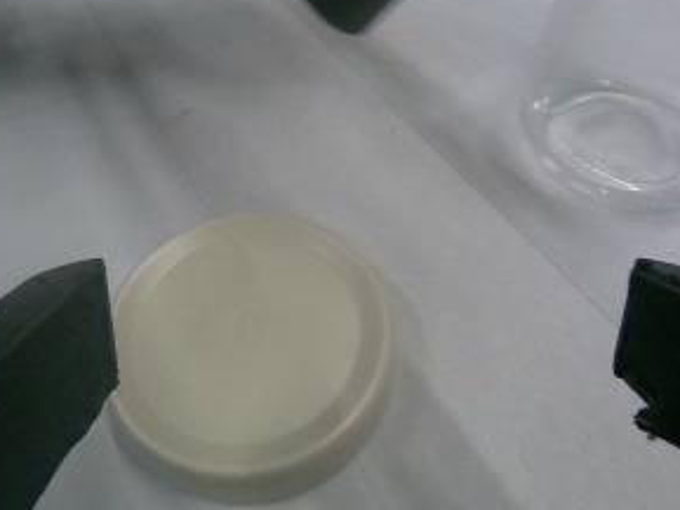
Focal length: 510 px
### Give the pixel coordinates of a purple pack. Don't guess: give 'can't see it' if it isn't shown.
can't see it

### The cream lid at pixel (250, 351): less than 30 cm from camera? Don't guess: give 'can't see it' if it isn't shown.
yes

